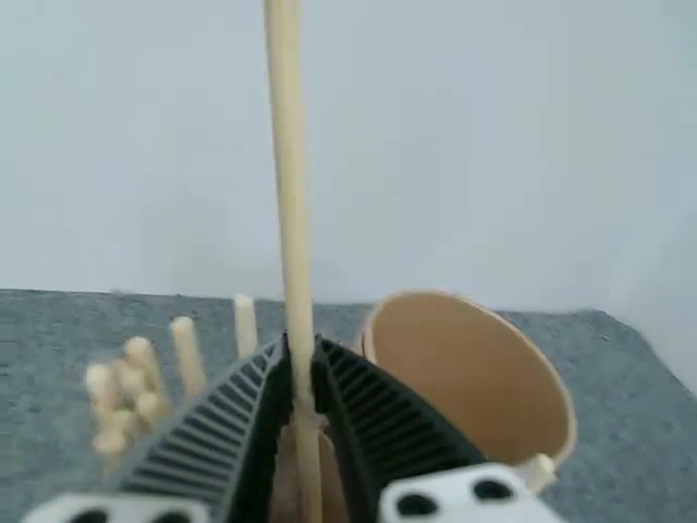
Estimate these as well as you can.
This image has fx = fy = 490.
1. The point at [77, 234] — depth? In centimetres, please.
46.3cm
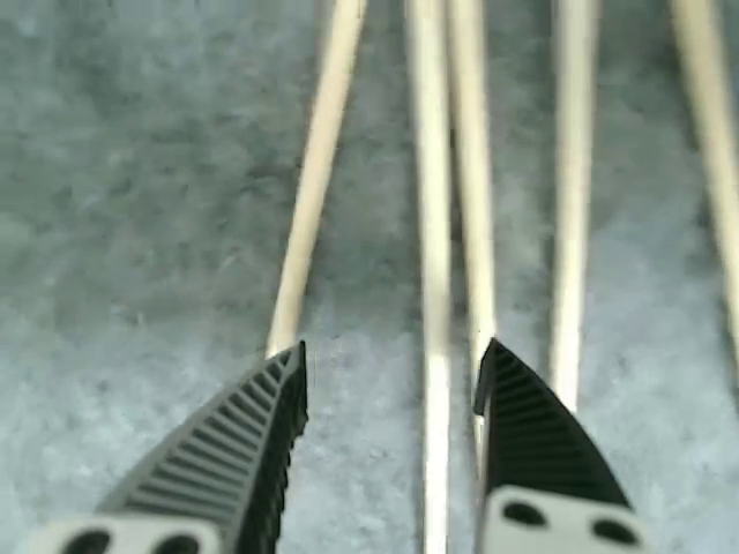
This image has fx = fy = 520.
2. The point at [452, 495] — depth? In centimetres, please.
19.3cm
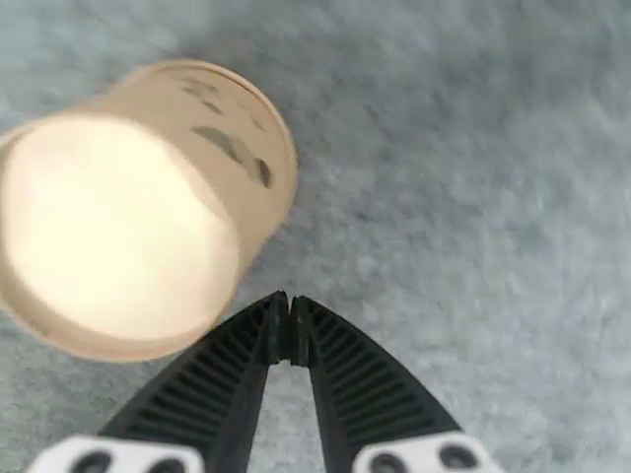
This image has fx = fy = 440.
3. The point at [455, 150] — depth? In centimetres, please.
18.2cm
